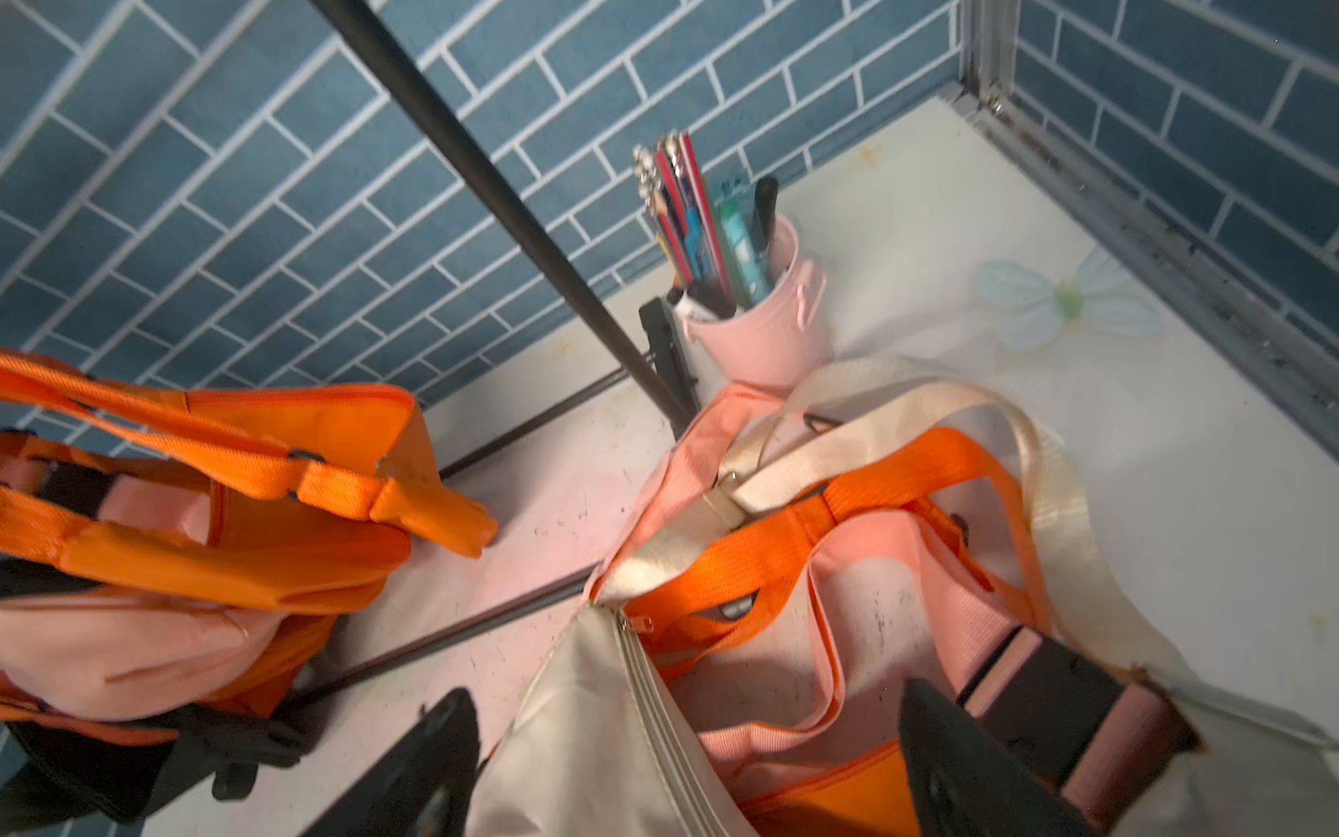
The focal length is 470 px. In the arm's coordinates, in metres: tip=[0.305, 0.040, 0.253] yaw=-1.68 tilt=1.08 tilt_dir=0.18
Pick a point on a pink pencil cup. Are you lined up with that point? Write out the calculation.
Pink pencil cup: pixel (769, 344)
Spot straight below the gripper: (865, 727)
Gap right in the picture: about -0.012 m
Gap up in the picture: about 0.217 m
Picture right, in the arm's axes = (cos(yaw), sin(yaw)) = (cos(-1.68), sin(-1.68)) = (-0.109, -0.994)
Picture up, in the arm's axes = (-sin(yaw), cos(yaw)) = (0.994, -0.109)
Move = gap right * picture right + gap up * picture up = -0.012 * (-0.109, -0.994) + 0.217 * (0.994, -0.109) = (0.217, -0.012) m
Goal = tip + move = (0.305, 0.040) + (0.217, -0.012) = (0.522, 0.028) m
Distance to move = sqrt(0.217^2 + (-0.012)^2) = 0.217 m
Lined up (within 0.02 m)? 0.217 >= 0.02, so no
